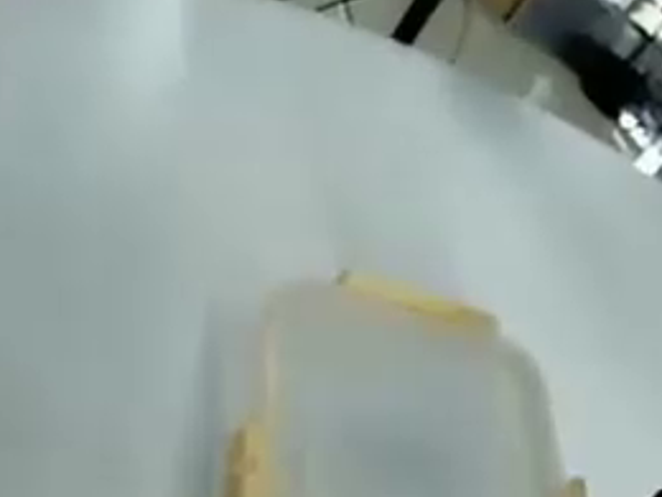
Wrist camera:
Input: Between the spot at pixel (625, 126) and the spot at pixel (533, 146), what's closest to the camera?
Output: the spot at pixel (533, 146)
Input: Between the spot at pixel (653, 67) and the spot at pixel (281, 121), what's closest to the camera?
Output: the spot at pixel (281, 121)
Input: Between the spot at pixel (622, 437) and the spot at pixel (637, 108), what's closest to the camera?
Output: the spot at pixel (622, 437)
Input: The spot at pixel (296, 470) — depth, in centimetres? Roughly is fine.
Output: roughly 19cm
Input: Determine the distance from the spot at pixel (625, 126) to the spot at pixel (653, 67). Use centimetres. Roughly is fine.
Output: roughly 75cm
Input: Report the point-to-point distance between the spot at pixel (296, 470) and the spot at pixel (281, 121). Use centimetres. Roughly is fine.
Output: roughly 23cm
Input: How far is it from the spot at pixel (637, 108) over to the spot at pixel (622, 437), in centimetres? Roughly is fine.
Output: roughly 483cm
